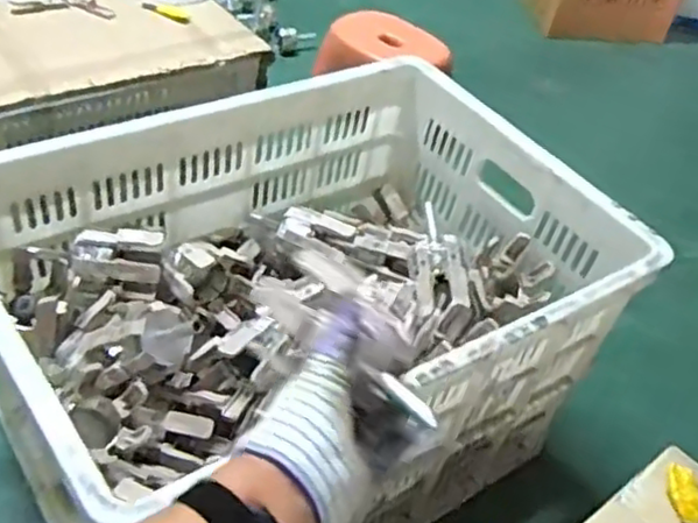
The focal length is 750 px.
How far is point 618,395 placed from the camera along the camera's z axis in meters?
1.27

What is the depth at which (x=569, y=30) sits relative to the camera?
2.19 meters

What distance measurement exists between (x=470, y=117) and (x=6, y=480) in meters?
0.80

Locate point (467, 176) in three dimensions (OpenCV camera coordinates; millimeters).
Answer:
(168, -120, 1069)

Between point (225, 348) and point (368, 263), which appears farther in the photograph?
point (368, 263)

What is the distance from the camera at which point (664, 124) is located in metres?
2.30

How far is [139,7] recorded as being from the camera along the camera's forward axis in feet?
4.38

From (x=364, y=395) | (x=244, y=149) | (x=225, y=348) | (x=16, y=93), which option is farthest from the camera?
(x=16, y=93)

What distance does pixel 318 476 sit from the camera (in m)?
0.41

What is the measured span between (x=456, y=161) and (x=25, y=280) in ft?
1.97

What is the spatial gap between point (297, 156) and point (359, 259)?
17.2 centimetres

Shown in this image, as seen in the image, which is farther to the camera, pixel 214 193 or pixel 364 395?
pixel 214 193

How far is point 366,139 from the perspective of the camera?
44.44 inches

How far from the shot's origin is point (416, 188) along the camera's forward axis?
3.777 feet

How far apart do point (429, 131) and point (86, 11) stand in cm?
66.0

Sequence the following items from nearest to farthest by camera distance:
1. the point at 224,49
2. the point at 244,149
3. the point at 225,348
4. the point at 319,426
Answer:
the point at 319,426 → the point at 225,348 → the point at 244,149 → the point at 224,49

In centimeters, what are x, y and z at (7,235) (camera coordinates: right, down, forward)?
(-39.6, -3.0, 85.5)

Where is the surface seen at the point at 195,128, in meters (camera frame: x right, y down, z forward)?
(-0.191, -0.164, 0.923)

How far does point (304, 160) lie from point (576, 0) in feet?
4.57

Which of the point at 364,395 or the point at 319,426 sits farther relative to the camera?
the point at 364,395

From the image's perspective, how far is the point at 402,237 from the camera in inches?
43.39

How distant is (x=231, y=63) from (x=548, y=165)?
0.60 meters

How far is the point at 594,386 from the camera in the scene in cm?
128.1
